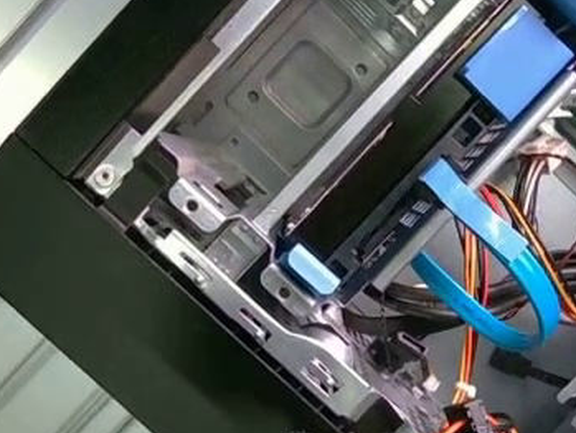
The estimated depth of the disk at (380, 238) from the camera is nineteen centimetres.
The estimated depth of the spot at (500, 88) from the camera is eighteen centimetres.
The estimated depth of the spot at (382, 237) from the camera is nineteen centimetres.
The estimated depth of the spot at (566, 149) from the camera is thirty-two centimetres.
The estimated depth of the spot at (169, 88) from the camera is seventeen centimetres.
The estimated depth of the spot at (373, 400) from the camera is eighteen centimetres.
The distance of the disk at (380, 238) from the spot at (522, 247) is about four centimetres.
